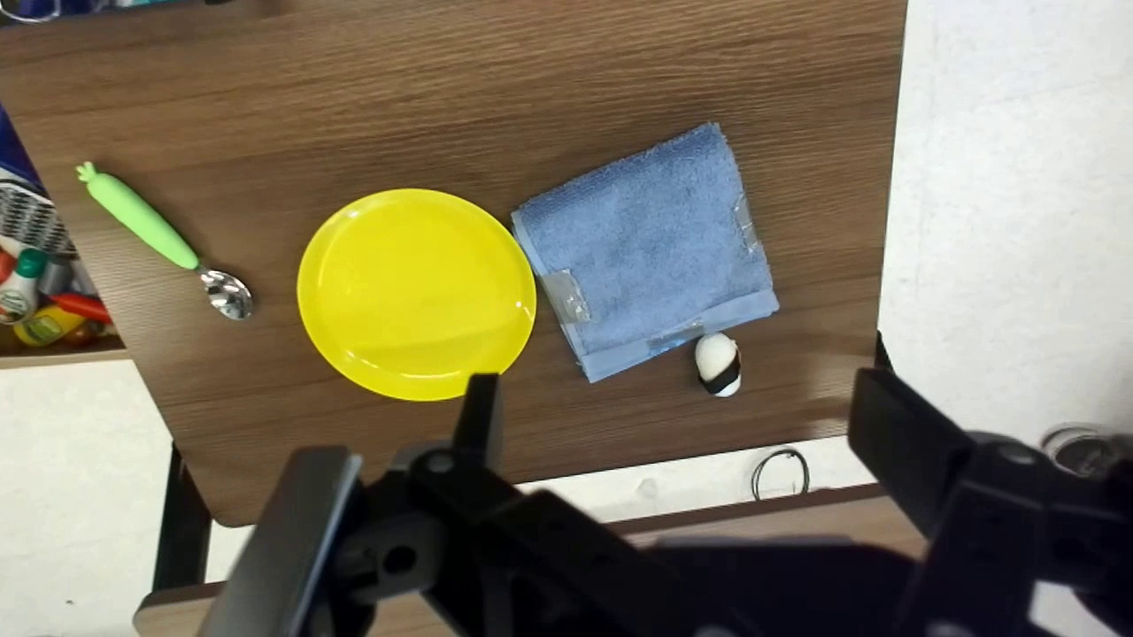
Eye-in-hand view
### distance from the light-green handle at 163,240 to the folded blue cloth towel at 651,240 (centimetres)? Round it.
approx 36 centimetres

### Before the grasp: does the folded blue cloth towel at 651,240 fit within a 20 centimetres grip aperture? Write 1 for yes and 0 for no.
1

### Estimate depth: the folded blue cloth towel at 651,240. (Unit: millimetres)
About 499 millimetres from the camera.

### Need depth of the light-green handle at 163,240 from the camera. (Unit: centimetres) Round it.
47 centimetres, roughly.

